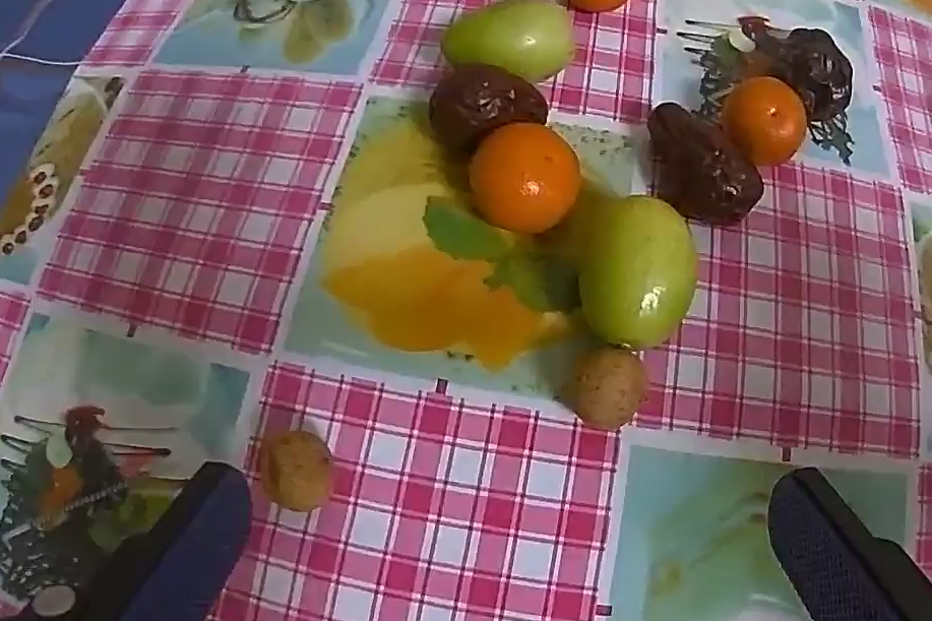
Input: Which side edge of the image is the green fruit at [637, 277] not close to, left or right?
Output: left
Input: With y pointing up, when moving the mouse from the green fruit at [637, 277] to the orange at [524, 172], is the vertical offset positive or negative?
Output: positive
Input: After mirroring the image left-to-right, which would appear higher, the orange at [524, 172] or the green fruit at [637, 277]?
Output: the orange
